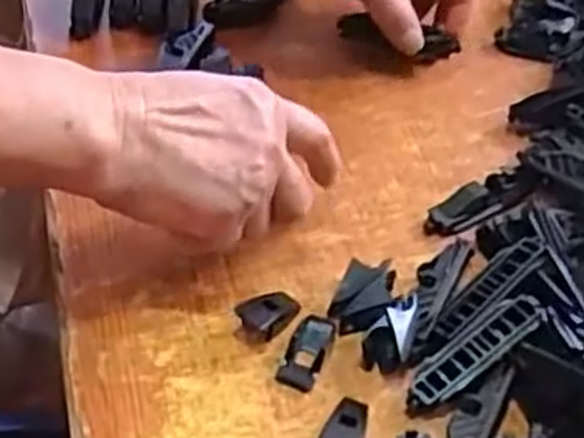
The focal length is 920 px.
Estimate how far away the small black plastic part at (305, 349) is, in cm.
45.2
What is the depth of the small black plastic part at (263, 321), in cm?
45.6
